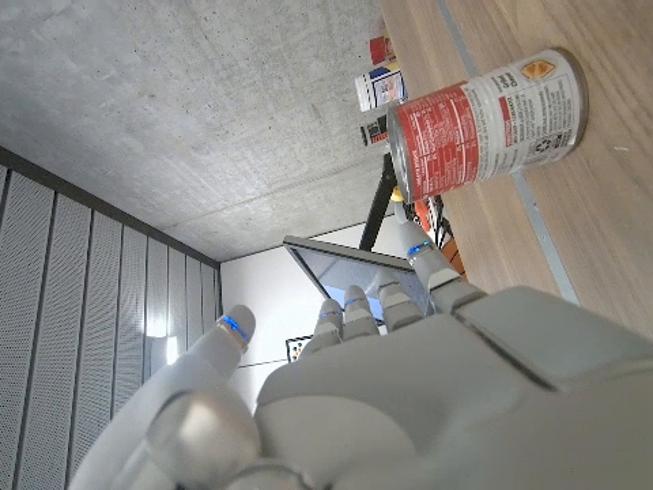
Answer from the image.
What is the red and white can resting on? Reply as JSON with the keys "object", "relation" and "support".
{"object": "red and white can", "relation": "on", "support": "wooden surface"}
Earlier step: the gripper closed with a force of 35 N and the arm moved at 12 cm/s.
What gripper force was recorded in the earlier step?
The gripper force recorded was 35 N.
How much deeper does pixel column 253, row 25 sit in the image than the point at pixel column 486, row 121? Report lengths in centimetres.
79.3
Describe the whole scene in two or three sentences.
A grey robotic hand with blue lights on some of its fingers reaches across the view, near a wooden surface holding a can and some other items. Behind it are a bare concrete surface, grey perforated panels and a white wall. The view is tilted, and a dark-framed screen or panel can be seen past the fingers.
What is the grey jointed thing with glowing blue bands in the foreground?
It is a robotic hand.
